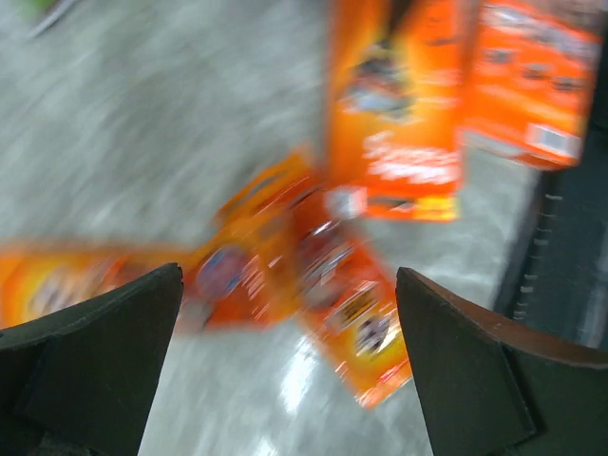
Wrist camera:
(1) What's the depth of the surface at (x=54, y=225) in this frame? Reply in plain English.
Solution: Relative to the camera, the surface at (x=54, y=225) sits at a depth of 240 mm.
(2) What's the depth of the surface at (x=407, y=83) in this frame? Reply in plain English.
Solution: Relative to the camera, the surface at (x=407, y=83) sits at a depth of 274 mm.
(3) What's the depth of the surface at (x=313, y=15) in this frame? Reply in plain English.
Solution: Relative to the camera, the surface at (x=313, y=15) sits at a depth of 290 mm.
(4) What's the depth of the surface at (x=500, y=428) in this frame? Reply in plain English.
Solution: Relative to the camera, the surface at (x=500, y=428) sits at a depth of 71 mm.
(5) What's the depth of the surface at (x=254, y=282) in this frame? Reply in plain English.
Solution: Relative to the camera, the surface at (x=254, y=282) sits at a depth of 233 mm.
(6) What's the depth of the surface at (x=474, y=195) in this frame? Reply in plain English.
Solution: Relative to the camera, the surface at (x=474, y=195) sits at a depth of 301 mm.
